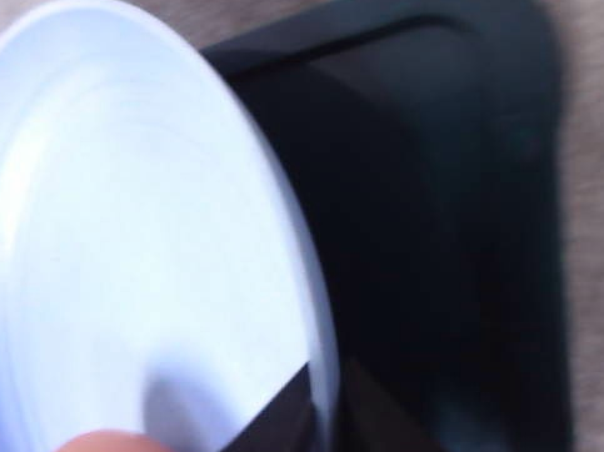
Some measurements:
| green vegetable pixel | no green vegetable in view |
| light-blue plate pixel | [109, 219] |
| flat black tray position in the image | [458, 192] |
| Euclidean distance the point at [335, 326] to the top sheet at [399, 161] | not in frame |
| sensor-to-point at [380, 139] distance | 0.132 m |
